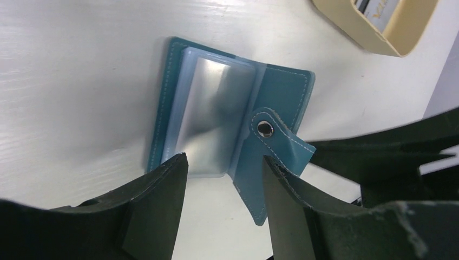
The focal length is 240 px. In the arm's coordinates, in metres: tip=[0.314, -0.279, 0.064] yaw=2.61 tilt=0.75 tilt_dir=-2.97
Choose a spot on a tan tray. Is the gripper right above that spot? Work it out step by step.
Tan tray: pixel (391, 45)
Going straight down, the gripper lands at: (192, 132)
Error right in the picture: about 0.216 m
Error up in the picture: about 0.056 m
Picture right, in the arm's axes = (cos(yaw), sin(yaw)) = (cos(2.61), sin(2.61)) = (-0.862, 0.507)
Picture up, in the arm's axes = (-sin(yaw), cos(yaw)) = (-0.507, -0.862)
Move = error right * picture right + error up * picture up = 0.216 * (-0.862, 0.507) + 0.056 * (-0.507, -0.862) = (-0.215, 0.061) m
Goal = tip + move = (0.314, -0.279) + (-0.215, 0.061) = (0.099, -0.218) m
Distance to move = sqrt((-0.215)^2 + 0.061^2) = 0.223 m
Lined up (within 0.02 m)? 0.223 >= 0.02, so no
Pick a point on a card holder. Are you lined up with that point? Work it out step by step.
Card holder: pixel (228, 96)
Going straight down, the gripper lands at: (192, 132)
Error right in the picture: about 0.031 m
Error up in the picture: about 0.025 m
Picture right, in the arm's axes = (cos(yaw), sin(yaw)) = (cos(2.61), sin(2.61)) = (-0.862, 0.507)
Picture up, in the arm's axes = (-sin(yaw), cos(yaw)) = (-0.507, -0.862)
Move = error right * picture right + error up * picture up = 0.031 * (-0.862, 0.507) + 0.025 * (-0.507, -0.862) = (-0.039, -0.006) m
Goal = tip + move = (0.314, -0.279) + (-0.039, -0.006) = (0.275, -0.285) m
Distance to move = sqrt((-0.039)^2 + (-0.006)^2) = 0.039 m
Lined up (within 0.02 m)? 0.039 >= 0.02, so no
